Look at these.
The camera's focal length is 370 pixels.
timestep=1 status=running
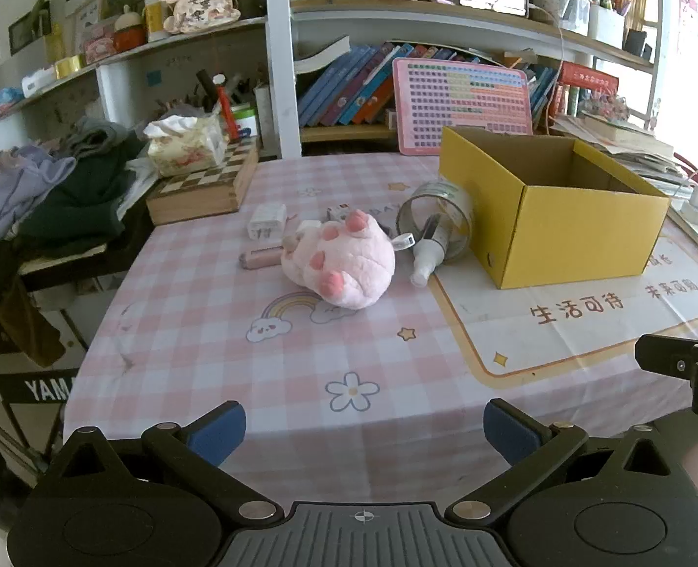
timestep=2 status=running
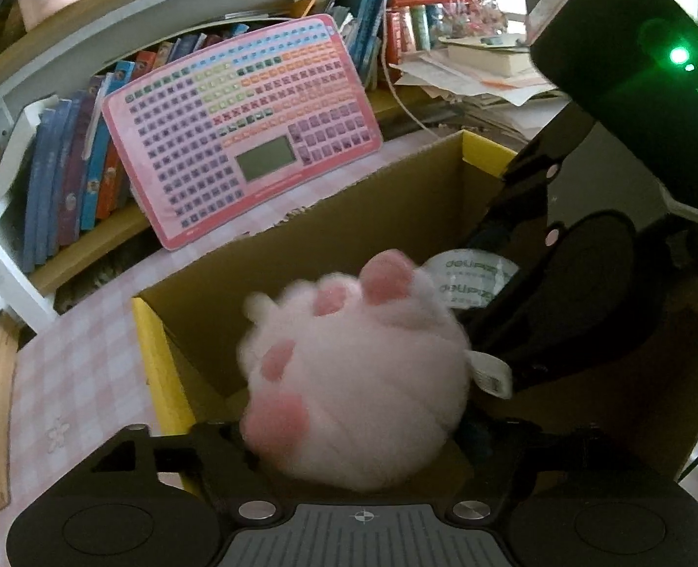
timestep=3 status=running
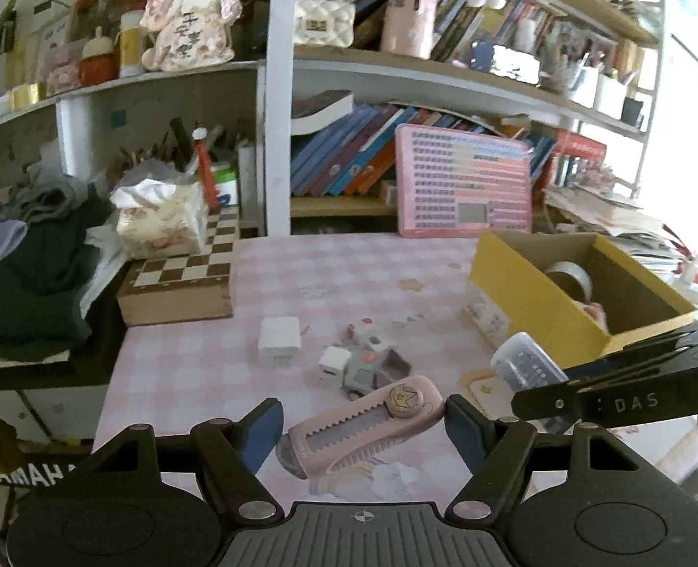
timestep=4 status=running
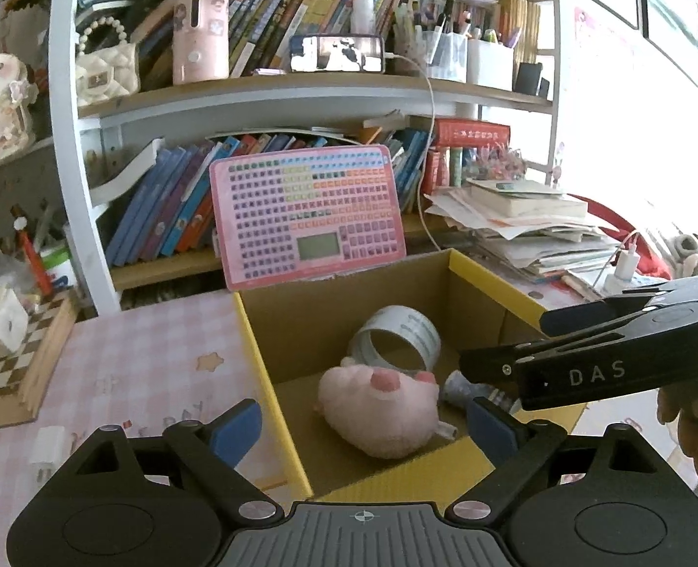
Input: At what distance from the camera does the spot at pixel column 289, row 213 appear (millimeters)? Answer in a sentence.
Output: The spot at pixel column 289, row 213 is at a depth of 586 mm.
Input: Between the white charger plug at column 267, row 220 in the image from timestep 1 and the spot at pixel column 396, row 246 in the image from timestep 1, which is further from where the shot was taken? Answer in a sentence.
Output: Between the spot at pixel column 396, row 246 in the image from timestep 1 and the white charger plug at column 267, row 220 in the image from timestep 1, the object deeper in the scene is the white charger plug at column 267, row 220 in the image from timestep 1.
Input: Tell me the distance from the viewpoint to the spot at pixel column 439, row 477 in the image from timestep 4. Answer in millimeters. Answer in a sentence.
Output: The spot at pixel column 439, row 477 in the image from timestep 4 sits 171 mm from the camera.
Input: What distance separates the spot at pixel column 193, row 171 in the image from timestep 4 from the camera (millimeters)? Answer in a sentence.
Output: The camera is separated from the spot at pixel column 193, row 171 in the image from timestep 4 by 566 mm.
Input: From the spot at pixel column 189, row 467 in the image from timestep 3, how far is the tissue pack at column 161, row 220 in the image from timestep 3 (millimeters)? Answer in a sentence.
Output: As the crow flies, the spot at pixel column 189, row 467 in the image from timestep 3 to the tissue pack at column 161, row 220 in the image from timestep 3 is 409 mm.
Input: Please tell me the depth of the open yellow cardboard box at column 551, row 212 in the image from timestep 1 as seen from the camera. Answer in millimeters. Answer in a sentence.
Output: The camera is separated from the open yellow cardboard box at column 551, row 212 in the image from timestep 1 by 303 mm.
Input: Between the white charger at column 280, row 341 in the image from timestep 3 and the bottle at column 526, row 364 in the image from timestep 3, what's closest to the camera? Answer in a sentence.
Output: Of the white charger at column 280, row 341 in the image from timestep 3 and the bottle at column 526, row 364 in the image from timestep 3, nearest the camera position is the bottle.
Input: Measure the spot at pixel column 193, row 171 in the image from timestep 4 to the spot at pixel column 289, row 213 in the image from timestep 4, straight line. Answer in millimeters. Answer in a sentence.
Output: The estimated distance from the spot at pixel column 289, row 213 in the image from timestep 4 to the spot at pixel column 193, row 171 in the image from timestep 4 is 188 mm.
